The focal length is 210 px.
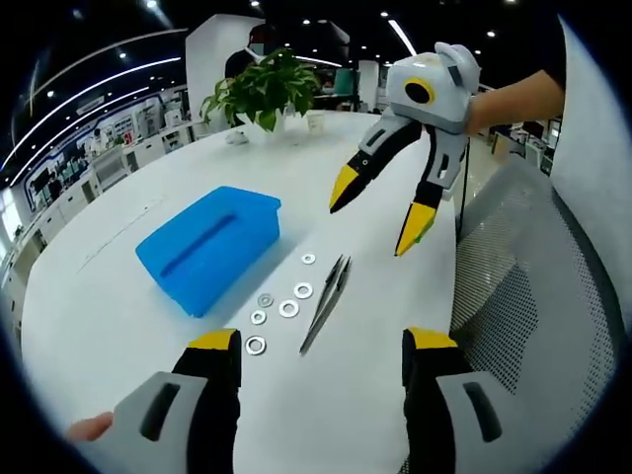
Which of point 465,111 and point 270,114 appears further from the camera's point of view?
point 270,114

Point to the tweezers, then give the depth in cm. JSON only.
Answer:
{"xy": [326, 302], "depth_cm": 19.8}

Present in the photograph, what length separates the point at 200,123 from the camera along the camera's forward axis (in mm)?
2290

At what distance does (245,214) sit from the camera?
0.959 feet

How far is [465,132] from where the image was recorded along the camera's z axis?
0.460ft

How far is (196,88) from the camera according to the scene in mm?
2299

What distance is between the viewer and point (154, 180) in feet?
1.668

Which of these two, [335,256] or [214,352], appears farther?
[335,256]

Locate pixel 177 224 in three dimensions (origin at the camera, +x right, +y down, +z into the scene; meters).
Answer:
(-0.190, -0.019, 0.231)

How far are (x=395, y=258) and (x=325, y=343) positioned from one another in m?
0.134

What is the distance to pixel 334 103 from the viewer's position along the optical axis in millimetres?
1645

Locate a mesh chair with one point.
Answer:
(504, 286)

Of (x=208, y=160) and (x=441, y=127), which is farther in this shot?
(x=208, y=160)

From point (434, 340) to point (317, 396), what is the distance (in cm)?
10.1

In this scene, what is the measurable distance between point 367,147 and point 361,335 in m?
0.177

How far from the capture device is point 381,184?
1.312ft

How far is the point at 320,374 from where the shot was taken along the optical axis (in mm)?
143

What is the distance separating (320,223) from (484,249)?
0.260m

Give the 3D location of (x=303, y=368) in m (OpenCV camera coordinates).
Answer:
(-0.013, 0.106, 0.147)
